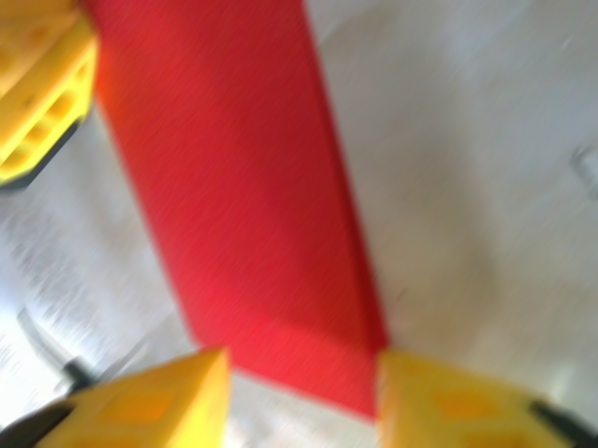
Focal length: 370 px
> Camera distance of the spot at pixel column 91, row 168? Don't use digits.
one hundred sixty-five millimetres
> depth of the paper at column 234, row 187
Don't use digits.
one hundred three millimetres
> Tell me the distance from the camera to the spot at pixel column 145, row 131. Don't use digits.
one hundred twenty-two millimetres
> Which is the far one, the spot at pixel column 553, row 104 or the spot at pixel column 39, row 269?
the spot at pixel column 39, row 269
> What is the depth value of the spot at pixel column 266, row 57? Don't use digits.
seventy-eight millimetres
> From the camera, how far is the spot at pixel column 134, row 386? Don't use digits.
seventy-one millimetres
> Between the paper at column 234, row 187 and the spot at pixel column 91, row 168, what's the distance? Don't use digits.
ninety-nine millimetres
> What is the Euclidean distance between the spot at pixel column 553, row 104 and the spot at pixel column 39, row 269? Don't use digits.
four hundred five millimetres
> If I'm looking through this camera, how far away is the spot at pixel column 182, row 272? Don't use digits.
one hundred forty-six millimetres
